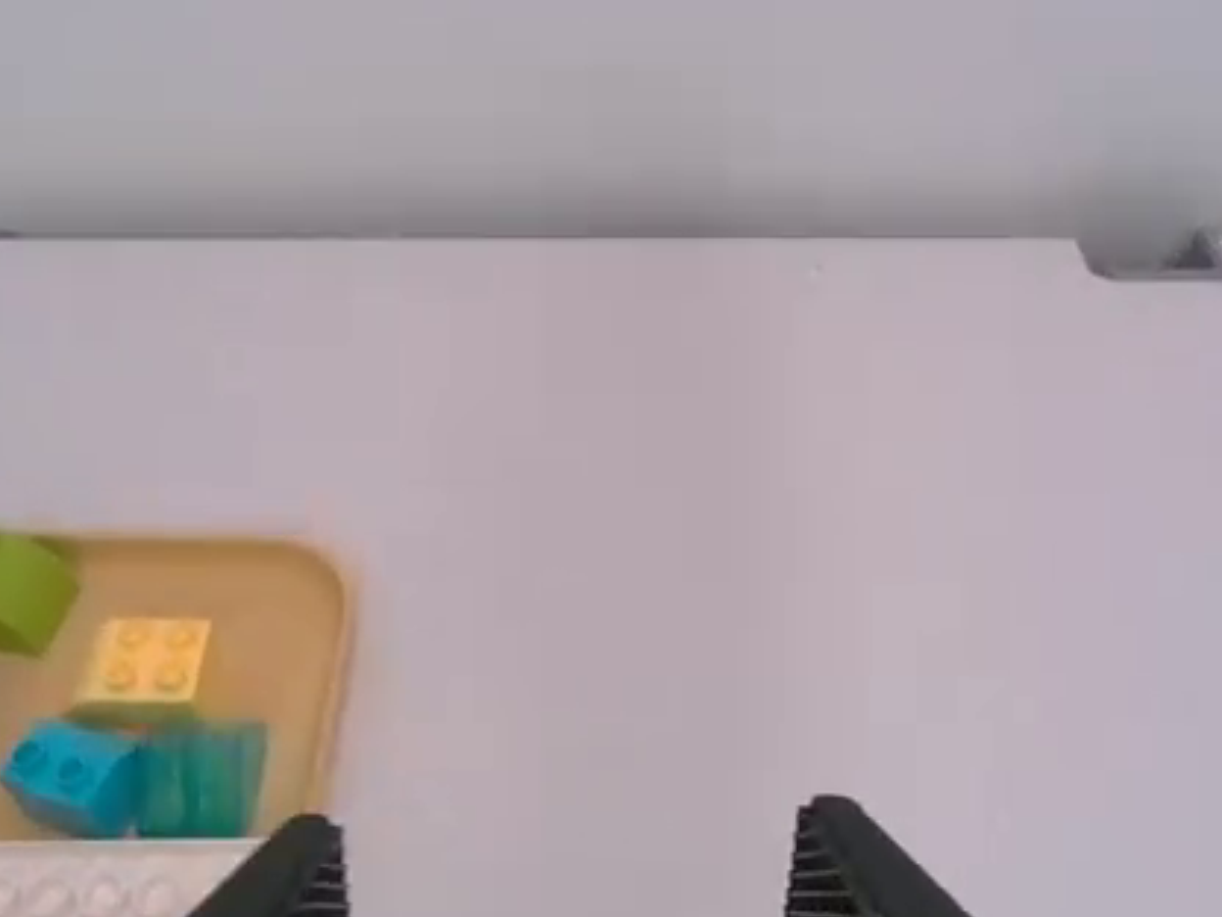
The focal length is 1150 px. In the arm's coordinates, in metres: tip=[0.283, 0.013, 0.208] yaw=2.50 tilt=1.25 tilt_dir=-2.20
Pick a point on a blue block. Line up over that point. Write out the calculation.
Blue block: at (69, 777)
Where the gripper would land: below the picture
Error right in the picture ~ -0.154 m
Error up in the picture ~ 0.129 m
Picture right, in the arm's axes = (cos(yaw), sin(yaw)) = (cos(2.50), sin(2.50)) = (-0.801, 0.598)
Picture up, in the arm's axes = (-sin(yaw), cos(yaw)) = (-0.598, -0.801)
Move = error right * picture right + error up * picture up = -0.154 * (-0.801, 0.598) + 0.129 * (-0.598, -0.801) = (0.046, -0.195) m
Target = tip + move = (0.283, 0.013) + (0.046, -0.195) = (0.329, -0.182) m
Length of the move = sqrt(0.046**2 + (-0.195)**2) = 0.200 m
Lined up to begin with (within 0.02 m)? 0.200 >= 0.02, so no
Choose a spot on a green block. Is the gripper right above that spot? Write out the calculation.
Green block: at (4, 589)
Where the gripper would land: below the picture
Error right in the picture ~ -0.201 m
Error up in the picture ~ 0.203 m
Picture right, in the arm's axes = (cos(yaw), sin(yaw)) = (cos(2.50), sin(2.50)) = (-0.801, 0.598)
Picture up, in the arm's axes = (-sin(yaw), cos(yaw)) = (-0.598, -0.801)
Move = error right * picture right + error up * picture up = -0.201 * (-0.801, 0.598) + 0.203 * (-0.598, -0.801) = (0.040, -0.283) m
Target = tip + move = (0.283, 0.013) + (0.040, -0.283) = (0.323, -0.270) m
Length of the move = sqrt(0.040**2 + (-0.283)**2) = 0.286 m
Lined up (within 0.02 m)? 0.286 >= 0.02, so no
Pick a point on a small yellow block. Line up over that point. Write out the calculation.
Small yellow block: at (142, 668)
Where the gripper would land: below the picture
Error right in the picture ~ -0.145 m
Error up in the picture ~ 0.172 m
Picture right, in the arm's axes = (cos(yaw), sin(yaw)) = (cos(2.50), sin(2.50)) = (-0.801, 0.598)
Picture up, in the arm's axes = (-sin(yaw), cos(yaw)) = (-0.598, -0.801)
Move = error right * picture right + error up * picture up = -0.145 * (-0.801, 0.598) + 0.172 * (-0.598, -0.801) = (0.013, -0.224) m
Target = tip + move = (0.283, 0.013) + (0.013, -0.224) = (0.296, -0.211) m
Length of the move = sqrt(0.013**2 + (-0.224)**2) = 0.224 m
Lined up to begin with (within 0.02 m)? 0.224 >= 0.02, so no
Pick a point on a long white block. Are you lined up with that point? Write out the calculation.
Long white block: at (89, 900)
Where the gripper would land: below the picture
Error right in the picture ~ -0.144 m
Error up in the picture ~ 0.099 m
Picture right, in the arm's axes = (cos(yaw), sin(yaw)) = (cos(2.50), sin(2.50)) = (-0.801, 0.598)
Picture up, in the arm's axes = (-sin(yaw), cos(yaw)) = (-0.598, -0.801)
Move = error right * picture right + error up * picture up = -0.144 * (-0.801, 0.598) + 0.099 * (-0.598, -0.801) = (0.056, -0.165) m
Target = tip + move = (0.283, 0.013) + (0.056, -0.165) = (0.339, -0.152) m
Length of the move = sqrt(0.056**2 + (-0.165)**2) = 0.174 m
Lined up (within 0.02 m)? 0.174 >= 0.02, so no
